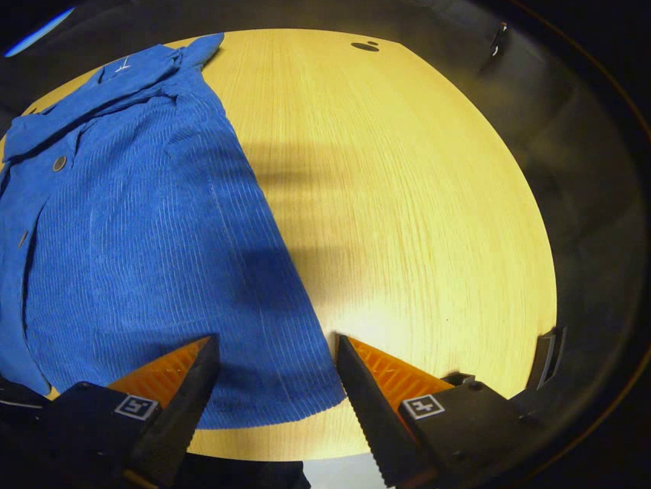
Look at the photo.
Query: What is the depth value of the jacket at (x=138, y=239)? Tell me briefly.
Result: About 12.7 cm from the camera.
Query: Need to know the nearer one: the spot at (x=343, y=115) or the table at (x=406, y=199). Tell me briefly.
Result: Pretty sure it's the table at (x=406, y=199).
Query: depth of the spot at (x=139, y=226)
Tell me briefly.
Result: Maybe 12.9 cm.
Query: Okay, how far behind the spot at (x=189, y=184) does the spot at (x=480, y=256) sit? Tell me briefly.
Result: Just about 3.3 cm.
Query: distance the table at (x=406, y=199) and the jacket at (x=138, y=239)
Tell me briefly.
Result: I get 19.6 cm.
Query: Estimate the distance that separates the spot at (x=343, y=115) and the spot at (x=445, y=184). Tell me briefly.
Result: approx 11.9 cm
